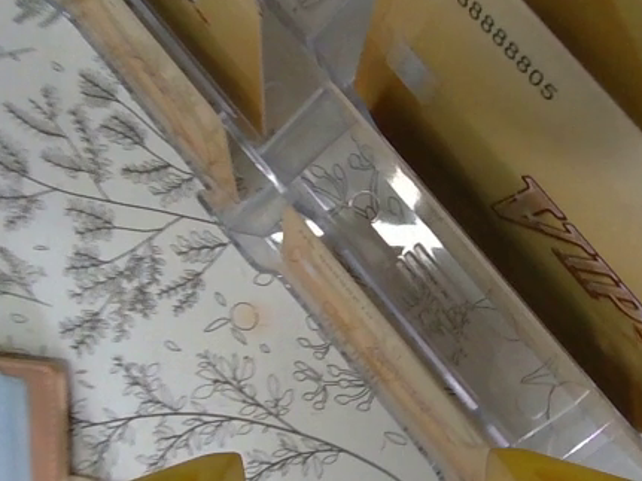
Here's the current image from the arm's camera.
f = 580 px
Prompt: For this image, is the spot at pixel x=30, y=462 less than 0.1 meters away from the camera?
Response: no

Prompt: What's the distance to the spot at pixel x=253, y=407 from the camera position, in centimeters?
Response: approx. 18.3 centimeters

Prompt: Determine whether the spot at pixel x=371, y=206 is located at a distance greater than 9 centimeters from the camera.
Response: yes

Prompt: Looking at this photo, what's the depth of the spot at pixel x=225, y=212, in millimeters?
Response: approx. 181 millimeters

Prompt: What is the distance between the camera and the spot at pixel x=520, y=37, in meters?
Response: approx. 0.067 meters

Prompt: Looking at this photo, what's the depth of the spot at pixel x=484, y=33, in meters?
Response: approx. 0.072 meters

